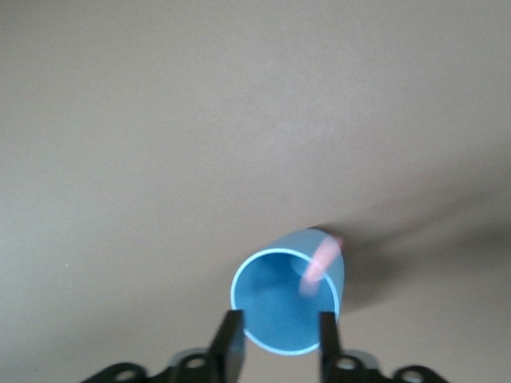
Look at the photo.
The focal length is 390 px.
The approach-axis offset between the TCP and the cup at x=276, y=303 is 152 mm.
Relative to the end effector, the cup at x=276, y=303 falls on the left.
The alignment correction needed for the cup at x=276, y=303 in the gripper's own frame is 14 mm left and 49 mm down.
